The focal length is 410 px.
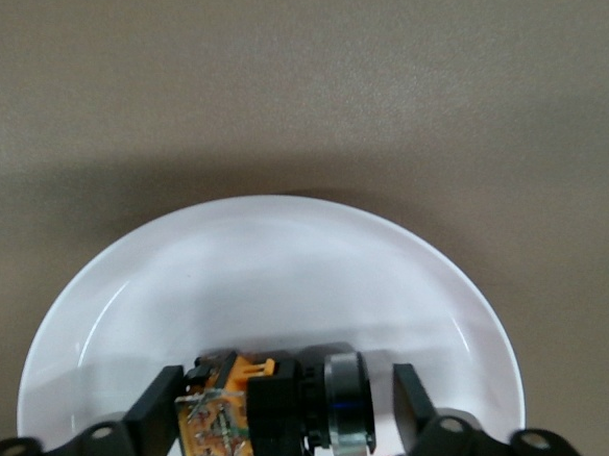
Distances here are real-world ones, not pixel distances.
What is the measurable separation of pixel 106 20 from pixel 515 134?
0.491ft

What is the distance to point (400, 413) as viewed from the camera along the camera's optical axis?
0.444ft

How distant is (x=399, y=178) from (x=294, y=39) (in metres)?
0.062

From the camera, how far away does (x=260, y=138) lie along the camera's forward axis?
0.146m

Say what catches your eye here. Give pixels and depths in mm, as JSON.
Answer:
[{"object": "orange switch", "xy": [276, 416], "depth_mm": 135}]

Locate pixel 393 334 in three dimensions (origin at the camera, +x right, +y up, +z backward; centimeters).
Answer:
(3.5, -4.2, -15.7)

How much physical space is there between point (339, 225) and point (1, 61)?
13.0 cm

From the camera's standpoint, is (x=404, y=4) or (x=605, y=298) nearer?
(x=404, y=4)

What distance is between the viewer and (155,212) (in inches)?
5.97

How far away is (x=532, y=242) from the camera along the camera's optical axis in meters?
0.153

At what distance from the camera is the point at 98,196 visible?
150 mm

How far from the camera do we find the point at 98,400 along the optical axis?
15.9 centimetres

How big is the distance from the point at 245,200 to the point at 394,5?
8.4 cm

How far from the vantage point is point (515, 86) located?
0.142 meters

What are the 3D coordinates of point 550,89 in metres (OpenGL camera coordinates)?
(0.089, 0.050, -0.143)

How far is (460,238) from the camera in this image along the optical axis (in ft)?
0.502

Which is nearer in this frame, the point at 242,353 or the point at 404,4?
the point at 404,4
